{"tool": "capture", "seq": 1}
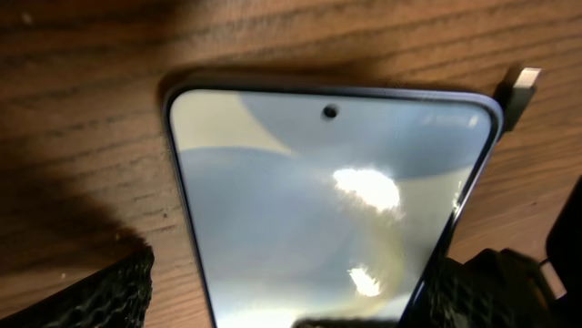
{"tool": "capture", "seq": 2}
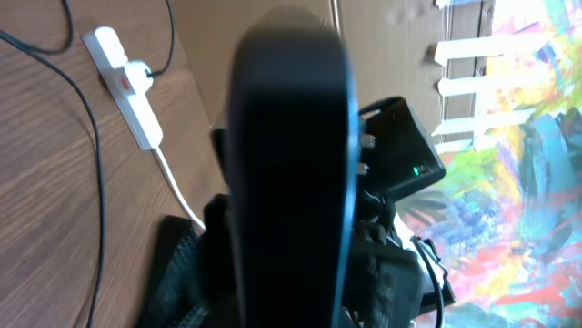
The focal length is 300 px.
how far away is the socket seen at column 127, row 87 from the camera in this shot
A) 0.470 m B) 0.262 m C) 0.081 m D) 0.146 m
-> A
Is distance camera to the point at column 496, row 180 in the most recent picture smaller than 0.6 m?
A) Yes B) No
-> B
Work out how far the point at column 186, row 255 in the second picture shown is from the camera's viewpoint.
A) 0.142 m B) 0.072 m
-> A
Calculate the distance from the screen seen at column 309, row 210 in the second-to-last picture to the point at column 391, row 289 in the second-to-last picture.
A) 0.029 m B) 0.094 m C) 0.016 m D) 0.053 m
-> D
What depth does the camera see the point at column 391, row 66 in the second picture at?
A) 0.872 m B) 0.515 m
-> A
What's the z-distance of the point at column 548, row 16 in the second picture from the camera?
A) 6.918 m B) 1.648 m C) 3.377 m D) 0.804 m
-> D
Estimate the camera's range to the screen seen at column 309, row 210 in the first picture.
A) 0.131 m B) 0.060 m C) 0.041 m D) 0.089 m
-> D
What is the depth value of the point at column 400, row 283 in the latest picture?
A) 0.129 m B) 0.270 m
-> A
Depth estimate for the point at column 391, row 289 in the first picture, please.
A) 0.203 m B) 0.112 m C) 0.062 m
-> B
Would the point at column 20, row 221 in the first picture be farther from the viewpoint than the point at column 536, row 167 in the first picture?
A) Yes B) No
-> B
